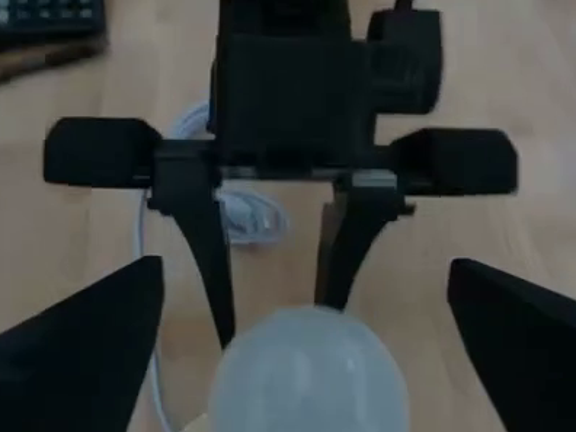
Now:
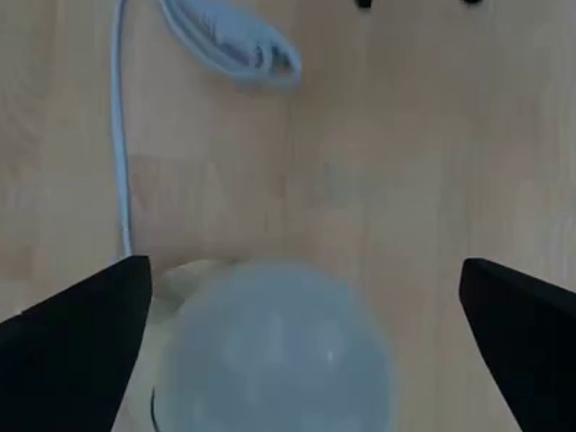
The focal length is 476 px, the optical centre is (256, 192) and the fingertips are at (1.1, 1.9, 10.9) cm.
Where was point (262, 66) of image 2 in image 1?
[257, 231]
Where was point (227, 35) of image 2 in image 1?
[232, 212]
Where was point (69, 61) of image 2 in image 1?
[99, 250]
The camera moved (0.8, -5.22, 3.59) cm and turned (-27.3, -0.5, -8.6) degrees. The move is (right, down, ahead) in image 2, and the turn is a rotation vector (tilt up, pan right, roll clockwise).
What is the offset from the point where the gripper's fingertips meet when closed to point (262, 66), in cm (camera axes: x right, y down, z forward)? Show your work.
Same point in image 1: (257, 231)
Lens distortion: small
Corrected for the turn = (257, 231) rotated by (27.3, 0.5, 8.6) degrees = (273, -5)
Shift in y = -5 - 66 = -71 px
Pixels from centre = -5 - 192 = -197 px
Depth = (focal length * move down - pixels from centre * move ahead) / shift = (476 * (-5.22) - (-197) * 3.59) / (-71) = (-2484.72 - (-707.23)) / (-71) = -1777.49 / (-71) = 25.0 cm
Right of the camera = (x - centre x) * depth / focal length = (262 - 256) * 25.0 / 476 = 0.3 cm
Down from the camera = (y - centre y) * depth / focal length = (66 - 192) * 25.0 / 476 = -6.6 cm
Offset = (right, down, depth) - fingertips = (0.3, -6.6, 25.0) - (1.1, 1.9, 10.9) = (-0.8, -8.5, 14.1) cm
Would closing now pinch that exact spot? no
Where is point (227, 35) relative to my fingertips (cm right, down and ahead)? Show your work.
Same point in image 1: (232, 212)
Lens distortion: small
Corrected for the turn = (232, 212) rotated by (27.3, 0.5, 8.6) degrees = (249, -32)
Shift in y = -32 - 35 = -67 px
Pixels from centre = -32 - 192 = -224 px
Depth = (focal length * move down - pixels from centre * move ahead) / shift = (476 * (-5.22) - (-224) * 3.59) / (-67) = (-2484.72 - (-804.16)) / (-67) = -1680.56 / (-67) = 25.1 cm
Right of the camera = (x - centre x) * depth / focal length = (227 - 256) * 25.1 / 476 = -1.5 cm
Down from the camera = (y - centre y) * depth / focal length = (35 - 192) * 25.1 / 476 = -8.3 cm
Offset = (right, down, depth) - fingertips = (-1.5, -8.3, 25.1) - (1.1, 1.9, 10.9) = (-2.6, -10.2, 14.2) cm
Would closing now pinch that exact spot? no
